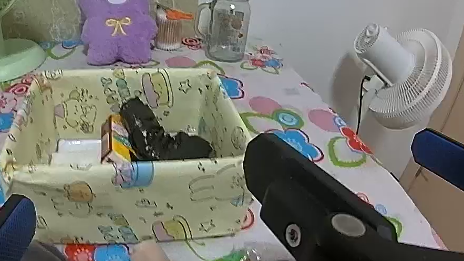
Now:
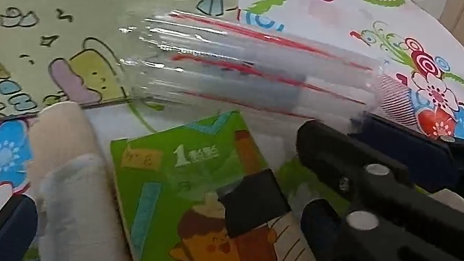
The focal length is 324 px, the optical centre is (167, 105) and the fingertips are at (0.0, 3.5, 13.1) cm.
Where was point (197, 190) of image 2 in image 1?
out of view
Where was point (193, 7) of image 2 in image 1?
[229, 202]
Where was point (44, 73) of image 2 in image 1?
[149, 226]
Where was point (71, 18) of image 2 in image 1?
[172, 207]
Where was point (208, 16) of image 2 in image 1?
[235, 206]
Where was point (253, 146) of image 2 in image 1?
out of view
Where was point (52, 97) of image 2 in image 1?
[147, 236]
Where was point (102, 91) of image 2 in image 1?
[175, 236]
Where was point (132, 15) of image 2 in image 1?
[200, 207]
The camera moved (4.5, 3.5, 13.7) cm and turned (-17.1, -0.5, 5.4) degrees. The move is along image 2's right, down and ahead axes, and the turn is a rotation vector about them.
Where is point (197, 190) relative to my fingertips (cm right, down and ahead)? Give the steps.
Match in image 1: out of view, so can't triangulate
Depth by eye ≈ 10.2 cm
Right of the camera = (x - centre x) · depth / focal length = (197 - 167) · 10.2 / 324 = 0.9 cm
Down from the camera = (y - centre y) · depth / focal length = (190 - 105) · 10.2 / 324 = 2.7 cm
From the fingertips = (right, down, depth) - fingertips = (0.9, 2.7, 10.2) - (0.0, 3.5, 13.1) = (0.9, -0.8, -2.9) cm
Between the fingers? maybe
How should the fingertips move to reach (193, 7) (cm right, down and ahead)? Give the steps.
Match in image 1: (229, 202)
Lens distortion: too large to triangulate
Depth by eye ≈ 12.2 cm
Right of the camera = (x - centre x) · depth / focal length = (193 - 167) · 12.2 / 324 = 1.0 cm
Down from the camera = (y - centre y) · depth / focal length = (7 - 105) · 12.2 / 324 = -3.7 cm
From the fingertips = (right, down, depth) - fingertips = (1.0, -3.7, 12.2) - (0.0, 3.5, 13.1) = (1.0, -7.2, -0.9) cm
Between the fingers? no
